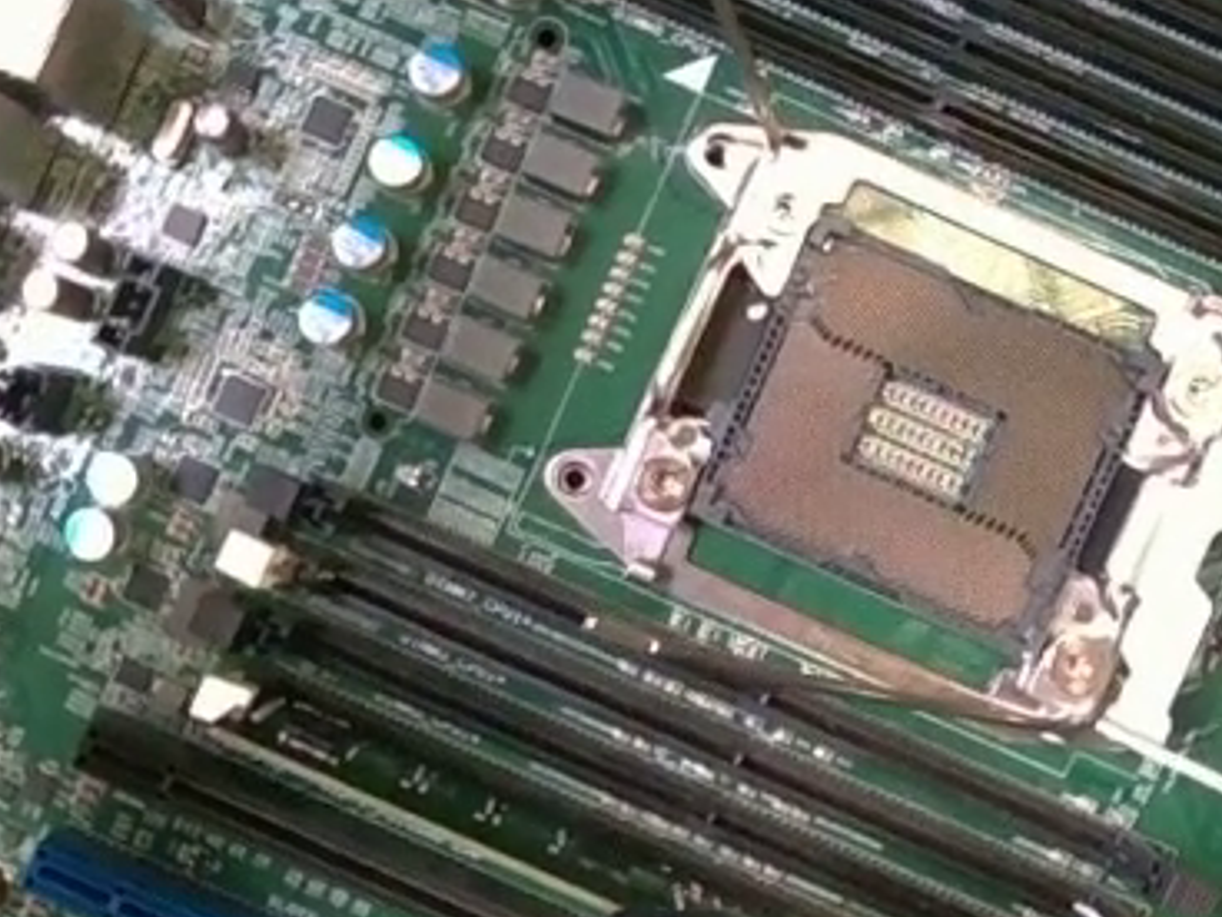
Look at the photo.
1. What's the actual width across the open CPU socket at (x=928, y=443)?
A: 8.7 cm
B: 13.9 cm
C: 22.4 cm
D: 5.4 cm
A
